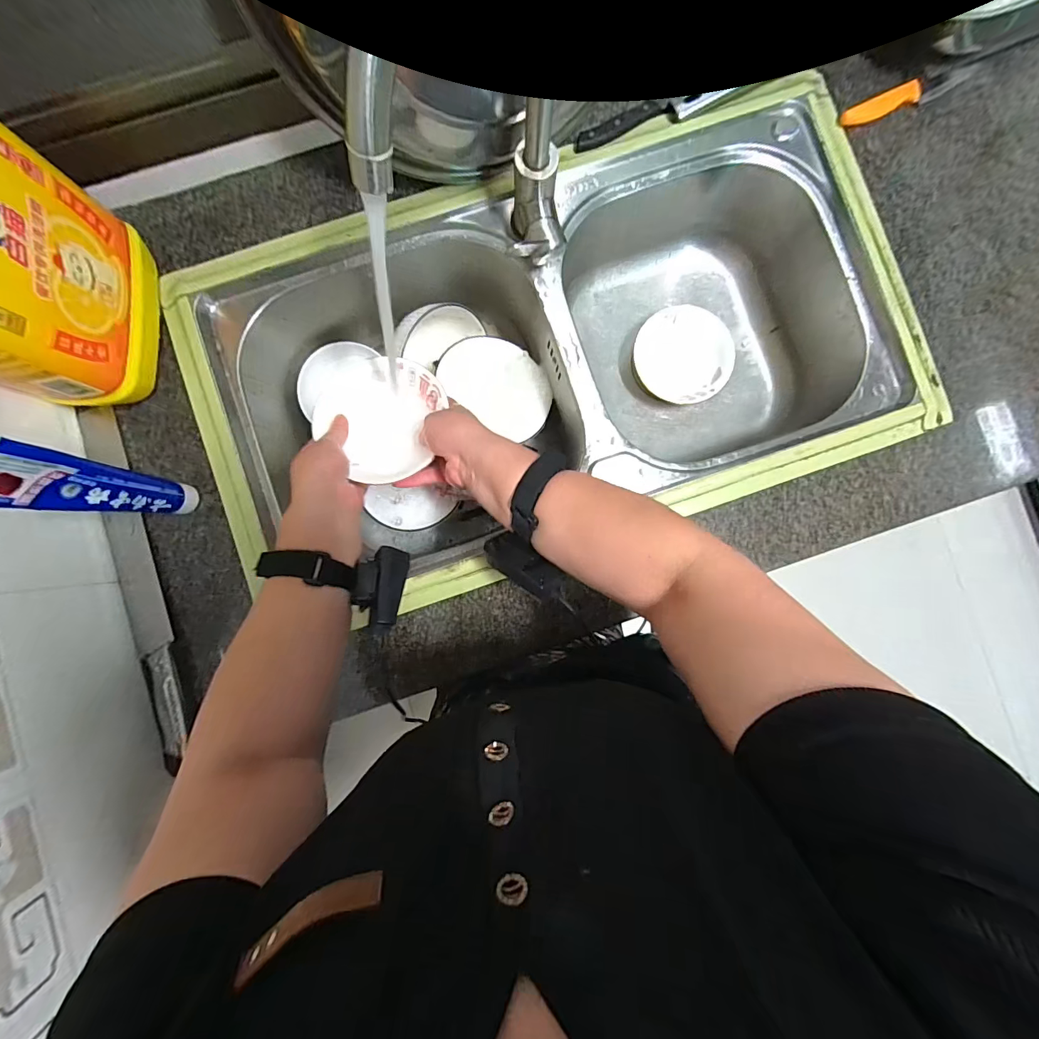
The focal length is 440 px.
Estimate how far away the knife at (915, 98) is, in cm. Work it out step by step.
Opposite edges: (839, 121), (976, 68)
Physical size parallel to the image plane: about 16.6 cm
Apparent size = sqrt((976 - 839)^2 + (121 - 68)^2) = 147 px
Distance from the camera = focal length * physical size / apparent size = 440 * 16.6 / 147 = 49.7 cm
